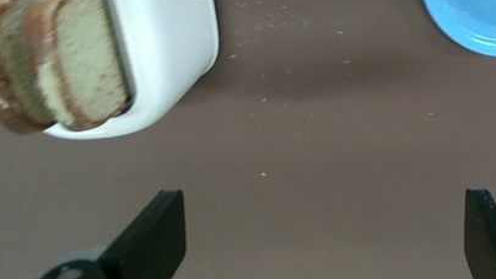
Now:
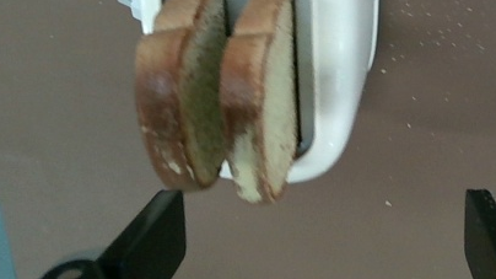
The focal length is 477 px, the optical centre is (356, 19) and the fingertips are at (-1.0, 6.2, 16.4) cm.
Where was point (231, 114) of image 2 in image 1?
[31, 52]
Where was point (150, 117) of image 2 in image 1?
out of view
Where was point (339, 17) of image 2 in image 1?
out of view
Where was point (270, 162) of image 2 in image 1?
[79, 93]
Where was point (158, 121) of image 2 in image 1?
out of view
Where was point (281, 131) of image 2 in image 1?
[96, 78]
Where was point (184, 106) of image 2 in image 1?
[6, 58]
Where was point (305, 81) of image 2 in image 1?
[122, 47]
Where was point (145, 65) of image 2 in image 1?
out of view
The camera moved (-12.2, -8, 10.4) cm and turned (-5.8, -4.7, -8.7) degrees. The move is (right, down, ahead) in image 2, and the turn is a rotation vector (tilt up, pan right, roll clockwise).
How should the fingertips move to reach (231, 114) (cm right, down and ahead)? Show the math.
In image 1: (31, 52)
Lens distortion: small
Corrected for the turn = (31, 52) rotated by (5.8, 4.7, 8.7) degrees = (87, -41)
Shift in y = -41 - 114 = -155 px
Pixels from centre = -41 - 19 = -60 px
Depth = (focal length × move down - pixels from centre × move ahead) / shift = (477 × (-8) - (-60) × 10.4) / (-155) = (-3816 - (-624)) / (-155) = -3192 / (-155) = 20.6 cm
Right of the camera = (x - centre x) × depth / focal length = (231 - 356) × 20.6 / 477 = -5.4 cm
Down from the camera = (y - centre y) × depth / focal length = (114 - 19) × 20.6 / 477 = 4.1 cm
Offset = (right, down, depth) - fingertips = (-5.4, 4.1, 20.6) - (-1.0, 6.2, 16.4) = (-4.4, -2.1, 4.2) cm
Between the fingers? no
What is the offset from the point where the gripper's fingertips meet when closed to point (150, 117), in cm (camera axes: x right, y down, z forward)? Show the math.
In image 1: out of view, so can't triangulate
Depth ≈ 21.0 cm
Right of the camera = (x - centre x) × depth / focal length = (150 - 356) × 21.0 / 477 = -9.1 cm
Down from the camera = (y - centre y) × depth / focal length = (117 - 19) × 21.0 / 477 = 4.3 cm
Offset = (right, down, depth) - fingertips = (-9.1, 4.3, 21.0) - (-1.0, 6.2, 16.4) = (-8.1, -1.9, 4.6) cm
Between the fingers? no
